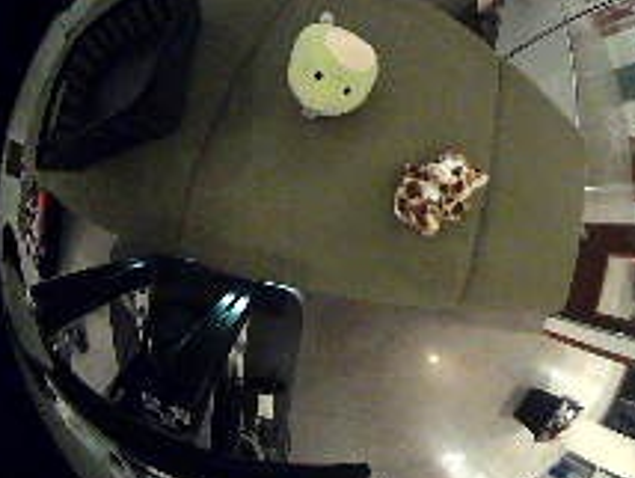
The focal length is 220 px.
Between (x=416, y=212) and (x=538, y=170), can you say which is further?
(x=538, y=170)

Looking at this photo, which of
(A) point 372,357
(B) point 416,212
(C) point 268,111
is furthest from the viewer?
(A) point 372,357

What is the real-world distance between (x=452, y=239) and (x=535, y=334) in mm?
1468

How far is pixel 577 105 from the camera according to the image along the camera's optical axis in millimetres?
864

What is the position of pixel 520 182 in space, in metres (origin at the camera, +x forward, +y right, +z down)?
(0.386, 0.499, -0.146)

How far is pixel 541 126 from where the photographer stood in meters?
0.379

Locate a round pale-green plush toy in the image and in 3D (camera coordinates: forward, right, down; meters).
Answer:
(333, 69), at (0.244, 0.005, -0.215)

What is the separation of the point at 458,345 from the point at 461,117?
105.5 cm

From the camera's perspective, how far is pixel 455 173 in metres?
0.302

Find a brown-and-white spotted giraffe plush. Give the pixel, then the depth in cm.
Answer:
(440, 191), 31.0 cm

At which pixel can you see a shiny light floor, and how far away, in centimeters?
(458, 402), 91.6 centimeters

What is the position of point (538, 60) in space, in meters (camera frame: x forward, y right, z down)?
(1.285, 2.555, -2.382)

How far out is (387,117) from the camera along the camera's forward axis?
0.361 metres

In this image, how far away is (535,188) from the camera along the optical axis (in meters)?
0.389

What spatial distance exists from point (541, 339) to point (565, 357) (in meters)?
0.255

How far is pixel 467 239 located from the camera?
0.390 metres

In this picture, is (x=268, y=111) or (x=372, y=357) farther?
(x=372, y=357)

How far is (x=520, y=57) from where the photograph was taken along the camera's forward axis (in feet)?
5.328

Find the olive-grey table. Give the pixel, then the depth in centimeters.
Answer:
[268,194], 36.5 centimeters

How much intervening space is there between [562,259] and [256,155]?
89.3cm

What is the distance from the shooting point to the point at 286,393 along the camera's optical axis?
508 mm
